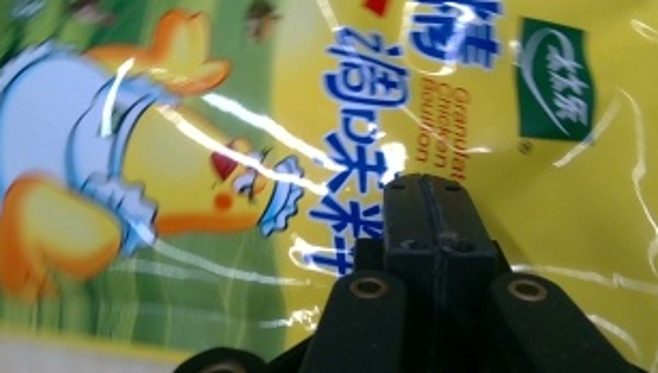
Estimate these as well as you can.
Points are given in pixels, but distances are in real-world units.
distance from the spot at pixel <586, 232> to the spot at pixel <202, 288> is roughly 82 mm
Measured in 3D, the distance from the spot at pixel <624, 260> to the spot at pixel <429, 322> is 46 mm.
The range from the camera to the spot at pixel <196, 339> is 97 mm.
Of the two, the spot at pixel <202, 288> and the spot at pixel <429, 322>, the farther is the spot at pixel <202, 288>.
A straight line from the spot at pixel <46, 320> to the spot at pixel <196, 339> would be 54 mm long.
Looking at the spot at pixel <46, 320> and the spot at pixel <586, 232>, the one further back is the spot at pixel <46, 320>.
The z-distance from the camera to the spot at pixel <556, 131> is 98 mm.
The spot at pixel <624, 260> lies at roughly 88 mm from the camera.
